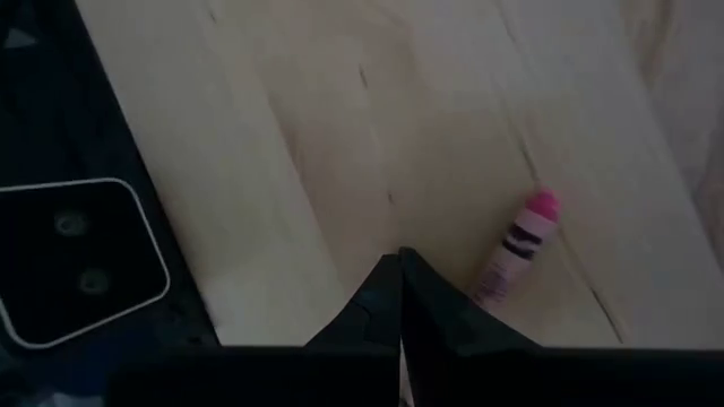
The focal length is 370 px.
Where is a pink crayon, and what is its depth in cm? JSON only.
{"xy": [515, 251], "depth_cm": 9.0}
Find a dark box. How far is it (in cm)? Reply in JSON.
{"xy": [68, 260], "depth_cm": 10.1}
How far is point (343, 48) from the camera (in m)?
0.10
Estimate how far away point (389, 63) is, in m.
0.09
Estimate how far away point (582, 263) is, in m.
0.09
